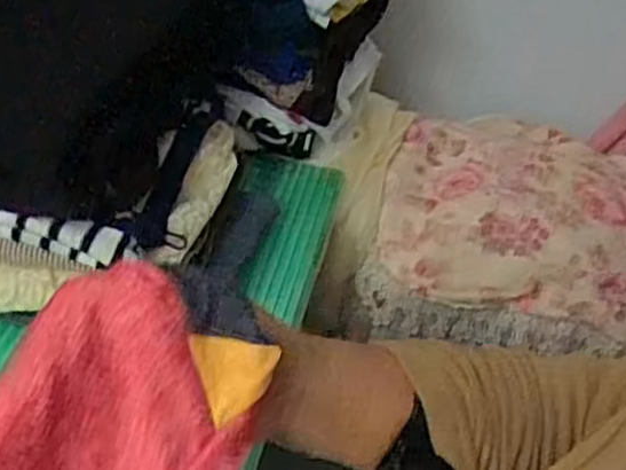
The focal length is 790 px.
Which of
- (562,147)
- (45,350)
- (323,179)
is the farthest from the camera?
(562,147)

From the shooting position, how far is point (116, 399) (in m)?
0.331

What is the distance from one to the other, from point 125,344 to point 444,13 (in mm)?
718

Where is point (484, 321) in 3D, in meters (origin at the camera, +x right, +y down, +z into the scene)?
(0.175, 0.088, 0.800)

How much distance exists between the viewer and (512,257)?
778 mm

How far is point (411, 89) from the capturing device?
1072mm

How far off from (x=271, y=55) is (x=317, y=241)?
195 millimetres

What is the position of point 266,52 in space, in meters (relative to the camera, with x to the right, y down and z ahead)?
(-0.047, -0.183, 0.794)

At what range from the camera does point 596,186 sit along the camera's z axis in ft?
2.769

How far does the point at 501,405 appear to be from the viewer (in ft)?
1.288

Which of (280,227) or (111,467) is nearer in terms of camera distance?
(111,467)

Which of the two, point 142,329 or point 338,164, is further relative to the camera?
point 338,164

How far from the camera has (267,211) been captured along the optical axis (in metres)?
0.769

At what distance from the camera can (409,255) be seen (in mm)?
783

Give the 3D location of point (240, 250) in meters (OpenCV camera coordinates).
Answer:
(-0.068, 0.015, 0.748)

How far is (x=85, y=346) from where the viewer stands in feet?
1.045

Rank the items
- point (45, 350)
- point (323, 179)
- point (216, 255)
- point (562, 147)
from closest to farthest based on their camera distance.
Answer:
point (45, 350) < point (216, 255) < point (323, 179) < point (562, 147)

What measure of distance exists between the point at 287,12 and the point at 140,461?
0.517 m

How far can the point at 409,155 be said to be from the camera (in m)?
0.859

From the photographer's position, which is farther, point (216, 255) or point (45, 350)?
point (216, 255)

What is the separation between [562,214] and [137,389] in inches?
22.43

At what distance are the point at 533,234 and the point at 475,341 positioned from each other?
12.7 centimetres

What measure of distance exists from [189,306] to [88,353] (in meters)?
0.044
